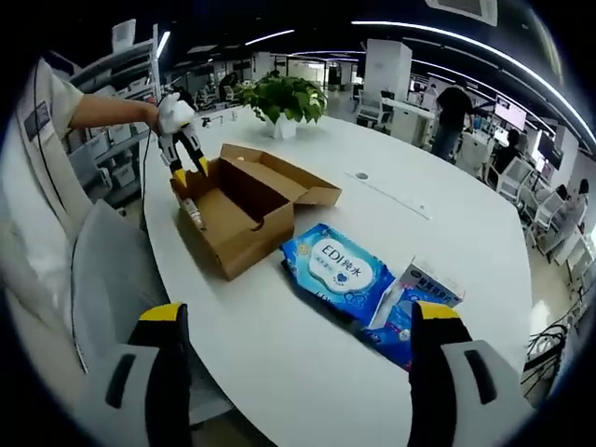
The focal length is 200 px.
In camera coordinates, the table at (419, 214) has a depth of 45.3 cm.
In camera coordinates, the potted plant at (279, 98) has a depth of 67.2 cm.
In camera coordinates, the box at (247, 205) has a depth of 45.6 cm.
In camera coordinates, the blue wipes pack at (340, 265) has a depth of 29.7 cm.
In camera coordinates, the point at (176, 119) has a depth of 28.5 cm.
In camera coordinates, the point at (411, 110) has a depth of 229.6 cm.
